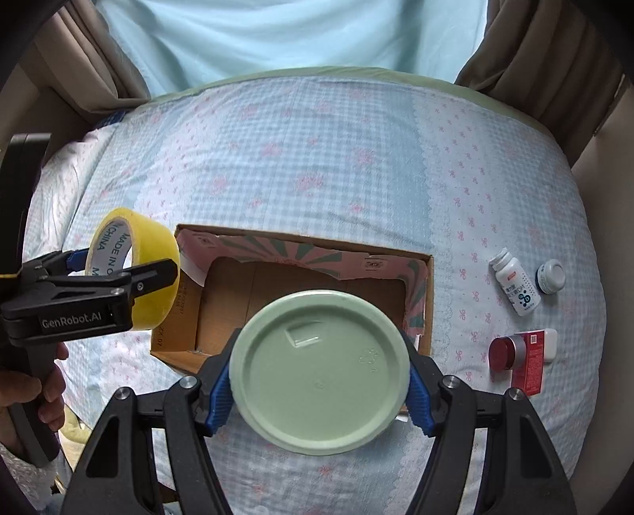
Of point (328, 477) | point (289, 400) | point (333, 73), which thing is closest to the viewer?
point (289, 400)

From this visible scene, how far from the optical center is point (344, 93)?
1.426 ft

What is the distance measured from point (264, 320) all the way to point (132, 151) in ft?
2.450

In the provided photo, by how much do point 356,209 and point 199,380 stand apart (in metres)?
0.331

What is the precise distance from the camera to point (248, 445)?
28.2 centimetres

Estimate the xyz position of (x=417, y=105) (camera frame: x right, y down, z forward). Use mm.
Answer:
(219, -362, 405)

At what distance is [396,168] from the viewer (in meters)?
0.372

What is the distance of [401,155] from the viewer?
378 mm

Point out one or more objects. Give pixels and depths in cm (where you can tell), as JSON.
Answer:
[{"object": "red-capped container", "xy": [504, 353], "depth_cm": 25.0}, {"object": "red carton", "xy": [529, 362]}, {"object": "white plastic bottle", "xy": [515, 287], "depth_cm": 27.0}, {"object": "round tin", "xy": [320, 370], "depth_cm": 8.3}, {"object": "small round jar", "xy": [551, 276]}, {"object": "bed", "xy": [300, 142], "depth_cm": 40.6}]

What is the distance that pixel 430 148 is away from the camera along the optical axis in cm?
37.6

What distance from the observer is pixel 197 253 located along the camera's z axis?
0.315m

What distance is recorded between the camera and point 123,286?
0.095 meters

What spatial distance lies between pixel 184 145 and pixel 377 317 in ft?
1.918

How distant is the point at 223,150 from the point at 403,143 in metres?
0.353

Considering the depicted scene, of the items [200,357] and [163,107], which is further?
[163,107]

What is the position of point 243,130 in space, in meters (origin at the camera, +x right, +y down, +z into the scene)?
(-0.158, -0.300, 0.437)

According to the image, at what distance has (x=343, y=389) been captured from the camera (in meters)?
0.082

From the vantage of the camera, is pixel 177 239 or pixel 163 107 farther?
pixel 163 107
